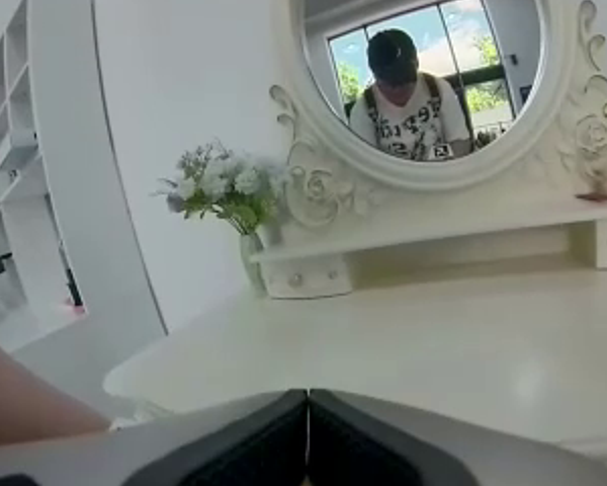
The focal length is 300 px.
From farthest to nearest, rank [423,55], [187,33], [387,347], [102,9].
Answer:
[102,9] > [187,33] > [423,55] > [387,347]

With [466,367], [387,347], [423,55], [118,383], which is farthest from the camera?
[423,55]

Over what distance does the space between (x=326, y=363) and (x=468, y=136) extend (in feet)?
1.44

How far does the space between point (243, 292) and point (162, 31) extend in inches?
29.50

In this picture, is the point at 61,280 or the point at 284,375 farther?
the point at 61,280

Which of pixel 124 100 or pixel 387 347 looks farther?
pixel 124 100

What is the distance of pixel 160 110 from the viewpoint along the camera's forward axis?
779mm

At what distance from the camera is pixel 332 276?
0.51 meters

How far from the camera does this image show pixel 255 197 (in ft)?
1.88

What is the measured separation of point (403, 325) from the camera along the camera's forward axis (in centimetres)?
38.0

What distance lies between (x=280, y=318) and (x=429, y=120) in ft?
1.43

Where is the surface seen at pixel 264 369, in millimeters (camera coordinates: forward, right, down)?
(365, -49, 158)

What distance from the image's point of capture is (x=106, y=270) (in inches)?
35.48

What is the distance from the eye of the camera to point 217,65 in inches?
25.66

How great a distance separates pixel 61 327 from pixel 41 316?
0.31m

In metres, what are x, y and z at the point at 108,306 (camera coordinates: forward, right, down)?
(0.892, -0.635, 0.211)

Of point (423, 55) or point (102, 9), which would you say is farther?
point (102, 9)

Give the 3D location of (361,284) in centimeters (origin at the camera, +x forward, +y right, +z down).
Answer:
(54.1, 10.3, 7.5)

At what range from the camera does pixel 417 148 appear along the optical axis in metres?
0.51

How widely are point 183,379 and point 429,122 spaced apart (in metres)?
0.57

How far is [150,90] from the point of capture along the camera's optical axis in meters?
0.78

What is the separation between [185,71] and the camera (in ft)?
2.31

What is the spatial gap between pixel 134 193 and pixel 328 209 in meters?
0.71
